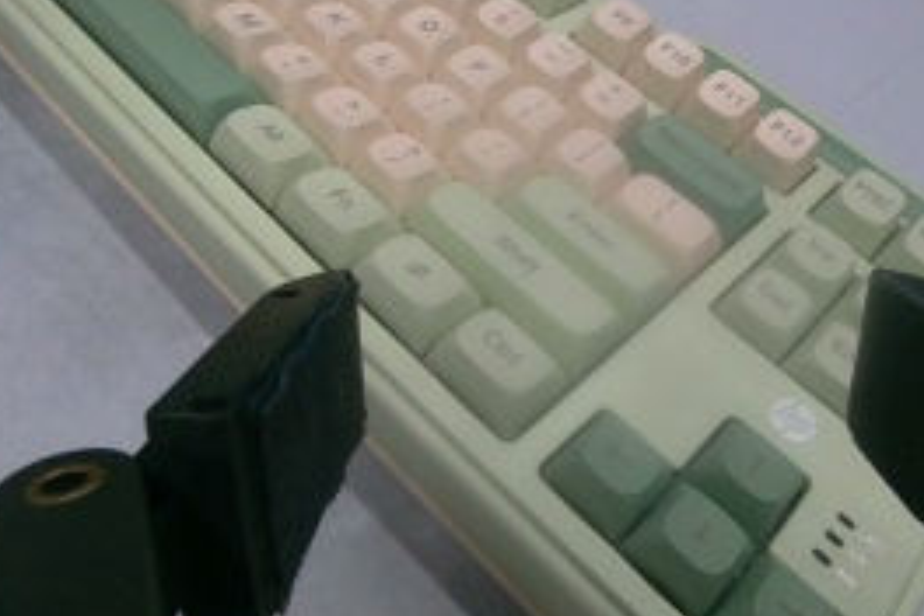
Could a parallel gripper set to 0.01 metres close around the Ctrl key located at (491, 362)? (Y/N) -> N
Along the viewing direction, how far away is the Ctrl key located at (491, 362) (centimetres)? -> Around 14.1 centimetres.
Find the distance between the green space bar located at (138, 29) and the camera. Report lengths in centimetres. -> 17.4 centimetres, roughly.
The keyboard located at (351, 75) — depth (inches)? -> Around 7.2 inches.
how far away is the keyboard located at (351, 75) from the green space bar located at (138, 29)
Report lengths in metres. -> Estimated: 0.048 metres.
